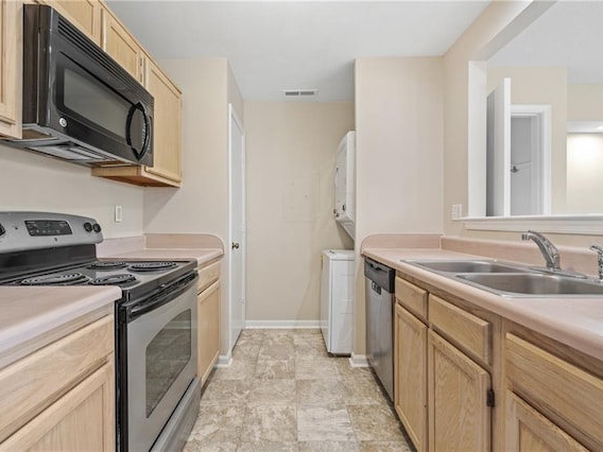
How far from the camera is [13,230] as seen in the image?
1.20m

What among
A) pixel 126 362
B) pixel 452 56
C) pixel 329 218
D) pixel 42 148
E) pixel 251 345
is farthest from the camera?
pixel 329 218

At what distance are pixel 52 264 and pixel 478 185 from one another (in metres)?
2.55

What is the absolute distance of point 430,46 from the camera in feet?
7.78

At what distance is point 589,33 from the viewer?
6.90 feet

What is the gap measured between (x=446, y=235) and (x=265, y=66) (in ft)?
6.78

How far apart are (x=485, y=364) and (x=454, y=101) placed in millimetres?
2061

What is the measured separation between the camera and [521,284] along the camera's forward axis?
4.55 ft

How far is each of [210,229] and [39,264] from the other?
126cm

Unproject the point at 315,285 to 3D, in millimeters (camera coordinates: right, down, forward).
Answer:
(156, 664, 3411)

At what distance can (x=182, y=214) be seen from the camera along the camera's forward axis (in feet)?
8.21

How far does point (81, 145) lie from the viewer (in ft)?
4.19

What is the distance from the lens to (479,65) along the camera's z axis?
7.09 feet

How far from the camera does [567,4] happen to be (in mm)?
1907

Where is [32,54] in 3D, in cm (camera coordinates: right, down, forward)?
(-89, -57, 100)

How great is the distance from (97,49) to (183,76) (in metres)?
1.30

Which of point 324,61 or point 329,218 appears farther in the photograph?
point 329,218

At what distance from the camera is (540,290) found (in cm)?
131

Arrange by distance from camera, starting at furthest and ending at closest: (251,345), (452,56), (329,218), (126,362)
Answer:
(329,218) → (251,345) → (452,56) → (126,362)

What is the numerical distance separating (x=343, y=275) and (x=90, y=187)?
1.93 meters

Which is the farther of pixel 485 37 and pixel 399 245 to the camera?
pixel 399 245

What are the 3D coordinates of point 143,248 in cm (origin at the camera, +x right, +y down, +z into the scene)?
(-127, 18, 244)

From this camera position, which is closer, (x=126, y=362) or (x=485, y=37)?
(x=126, y=362)
